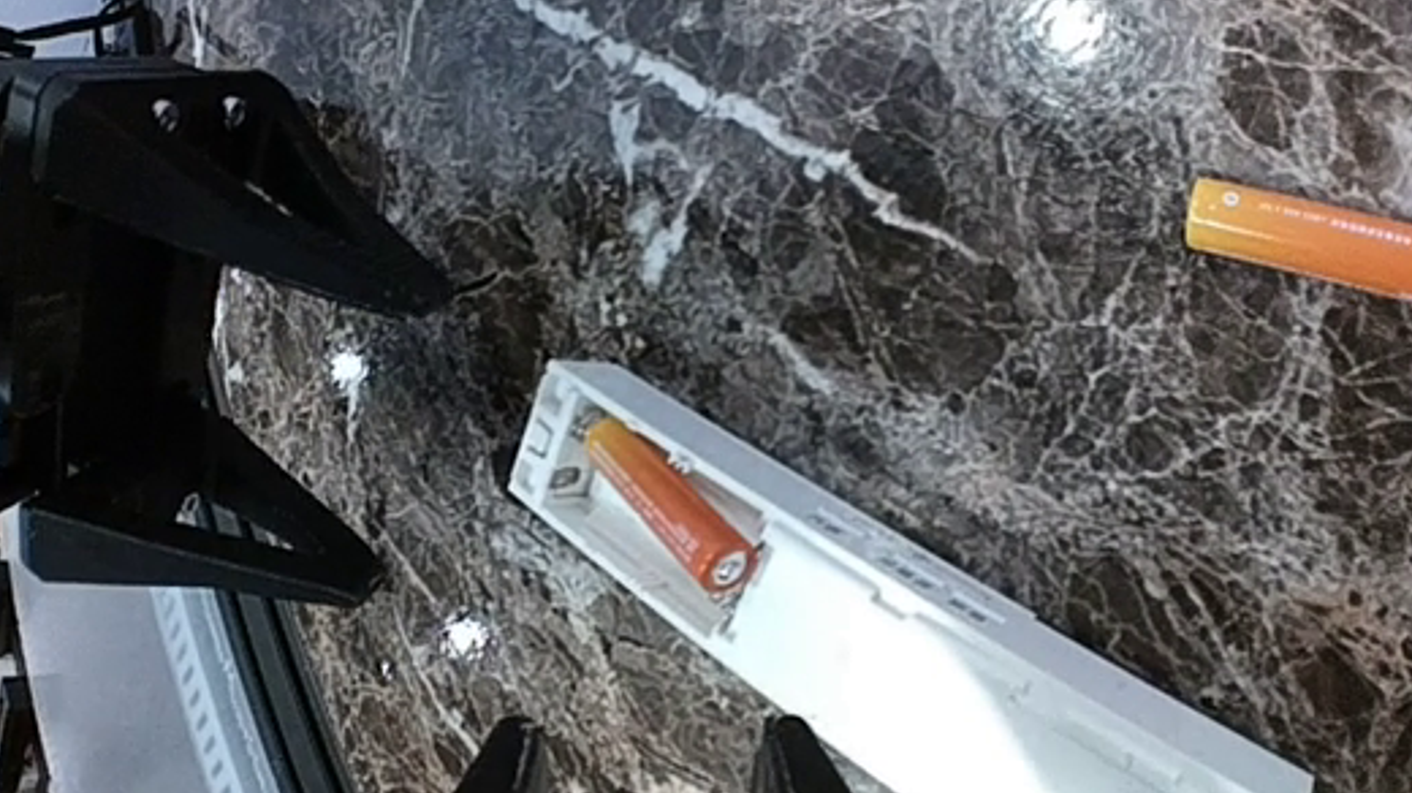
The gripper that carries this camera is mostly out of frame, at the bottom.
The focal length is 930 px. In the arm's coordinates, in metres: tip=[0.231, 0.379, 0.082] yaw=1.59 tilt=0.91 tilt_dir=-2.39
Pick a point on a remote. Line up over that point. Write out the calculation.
Remote: at (949, 696)
Where the gripper would land: (854, 675)
Offset right in the image ≈ 0.016 m
Offset up in the image ≈ -0.001 m
Image right, in the arm's axes = (cos(yaw), sin(yaw)) = (cos(1.59), sin(1.59)) = (-0.019, 1.000)
Image up, in the arm's axes = (-sin(yaw), cos(yaw)) = (-1.000, -0.019)
Move = offset right × image right + offset up × image up = 0.016 × (-0.019, 1.000) + (-0.001) × (-1.000, -0.019) = (0.001, 0.016) m
New position = tip + move = (0.231, 0.379) + (0.001, 0.016) = (0.232, 0.395) m
Length of the move = √(0.001² + 0.016²) = 0.016 m
Lined up to begin with (within 0.02 m)? 0.016 < 0.02, so yes
